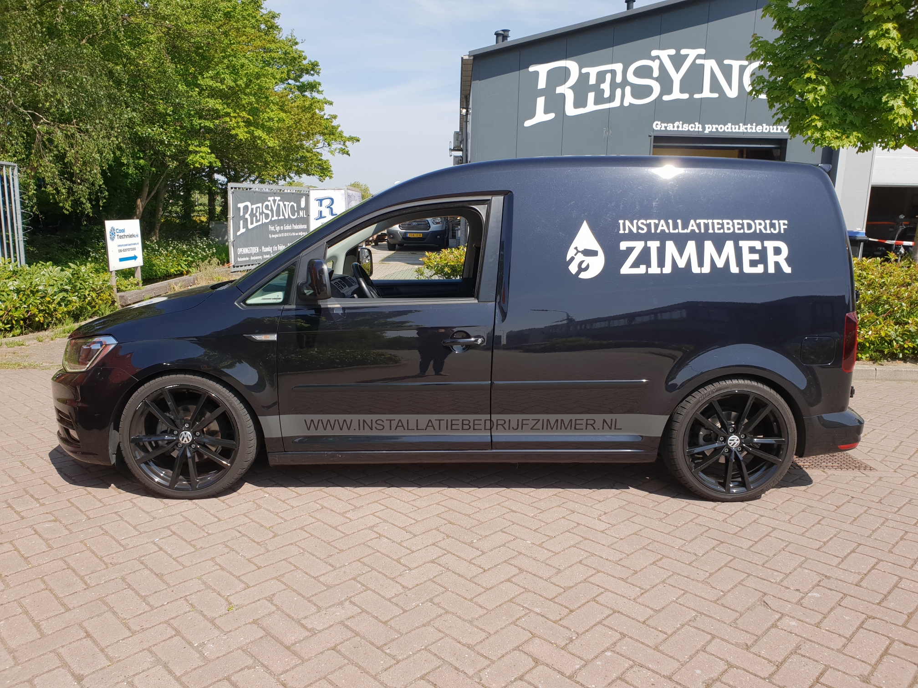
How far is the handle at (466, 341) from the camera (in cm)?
324.8
